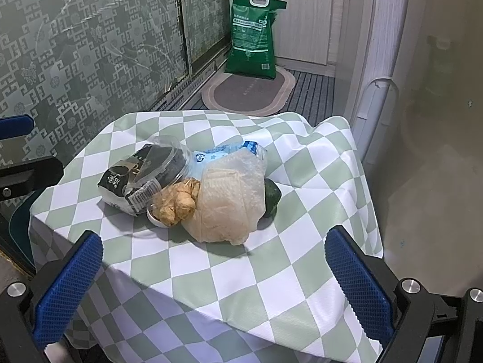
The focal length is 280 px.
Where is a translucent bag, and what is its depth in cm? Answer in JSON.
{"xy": [231, 194], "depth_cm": 19.2}
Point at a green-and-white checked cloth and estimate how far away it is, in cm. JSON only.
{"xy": [249, 322], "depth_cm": 14.7}
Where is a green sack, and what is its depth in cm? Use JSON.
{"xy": [252, 56], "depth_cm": 131.2}
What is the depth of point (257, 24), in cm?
125.6
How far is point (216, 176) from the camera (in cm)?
20.3
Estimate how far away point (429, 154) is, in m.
0.221
